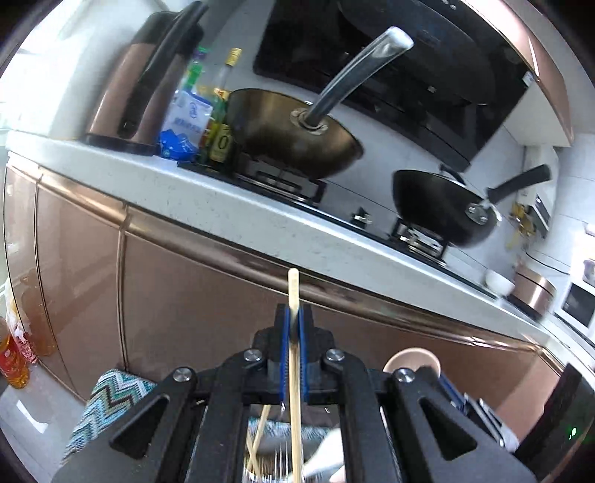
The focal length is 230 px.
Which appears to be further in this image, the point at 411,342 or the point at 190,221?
the point at 411,342

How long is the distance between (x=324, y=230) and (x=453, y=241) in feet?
1.414

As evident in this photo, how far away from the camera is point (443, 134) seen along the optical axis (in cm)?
63.2

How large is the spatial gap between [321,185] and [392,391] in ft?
1.643

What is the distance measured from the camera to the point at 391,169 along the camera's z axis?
761 millimetres

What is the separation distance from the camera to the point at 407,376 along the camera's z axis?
0.066 m

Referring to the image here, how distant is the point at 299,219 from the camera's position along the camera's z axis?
21.6cm

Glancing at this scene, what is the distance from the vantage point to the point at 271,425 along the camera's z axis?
1.001 ft

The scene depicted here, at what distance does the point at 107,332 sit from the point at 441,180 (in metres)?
0.688

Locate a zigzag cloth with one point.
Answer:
[108, 398]

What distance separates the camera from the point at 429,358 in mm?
144

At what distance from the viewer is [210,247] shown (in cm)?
22.6

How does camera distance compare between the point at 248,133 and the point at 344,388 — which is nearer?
the point at 344,388

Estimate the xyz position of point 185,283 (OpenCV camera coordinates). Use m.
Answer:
(-0.125, 0.038, 0.239)

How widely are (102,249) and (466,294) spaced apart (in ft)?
1.642

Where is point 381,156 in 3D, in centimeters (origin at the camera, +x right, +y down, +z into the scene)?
(31.9, -34.5, 74.5)

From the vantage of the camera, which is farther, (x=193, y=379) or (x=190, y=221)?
(x=190, y=221)

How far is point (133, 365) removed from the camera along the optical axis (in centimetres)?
28.5
